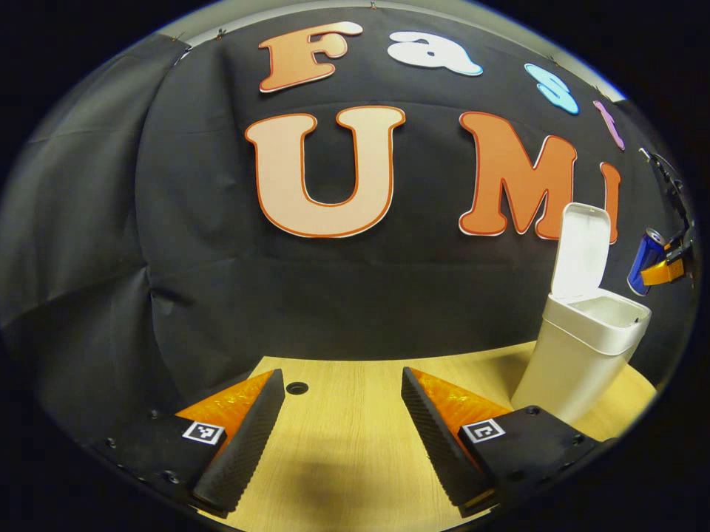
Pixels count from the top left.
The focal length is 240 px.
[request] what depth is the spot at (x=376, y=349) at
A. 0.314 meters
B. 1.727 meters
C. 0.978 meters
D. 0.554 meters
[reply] D
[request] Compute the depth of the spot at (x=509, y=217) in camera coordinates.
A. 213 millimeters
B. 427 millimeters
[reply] B
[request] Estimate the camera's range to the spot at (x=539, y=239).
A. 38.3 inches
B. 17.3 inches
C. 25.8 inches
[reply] B
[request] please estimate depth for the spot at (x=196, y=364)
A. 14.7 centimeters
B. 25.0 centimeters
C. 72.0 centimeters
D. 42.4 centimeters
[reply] D
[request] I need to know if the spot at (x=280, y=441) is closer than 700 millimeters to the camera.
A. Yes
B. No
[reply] A
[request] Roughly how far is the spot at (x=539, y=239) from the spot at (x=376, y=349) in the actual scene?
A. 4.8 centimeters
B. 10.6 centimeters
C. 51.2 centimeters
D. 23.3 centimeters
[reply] C
